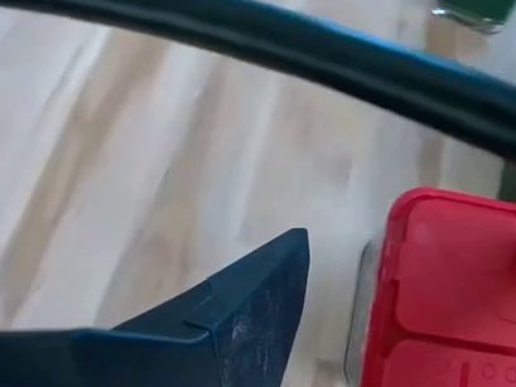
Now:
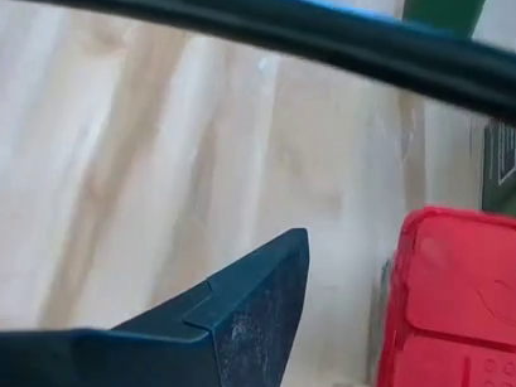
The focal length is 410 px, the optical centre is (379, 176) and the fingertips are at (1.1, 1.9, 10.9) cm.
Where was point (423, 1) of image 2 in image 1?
out of view
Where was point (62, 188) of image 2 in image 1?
[49, 107]
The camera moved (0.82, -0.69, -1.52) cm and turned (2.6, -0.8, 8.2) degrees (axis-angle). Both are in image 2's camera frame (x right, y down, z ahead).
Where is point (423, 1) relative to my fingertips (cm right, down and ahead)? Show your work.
In image 1: out of view, so can't triangulate
Depth ≈ 21.8 cm
Right of the camera = (x − centre x) × depth ÷ focal length = (423 − 379) × 21.8 ÷ 410 = 2.3 cm
Down from the camera = (y − centre y) × depth ÷ focal length = (1 − 176) × 21.8 ÷ 410 = -9.3 cm
Offset = (right, down, depth) − fingertips = (2.3, -9.3, 21.8) − (1.1, 1.9, 10.9) = (1.2, -11.2, 10.9) cm
Between the fingers? no
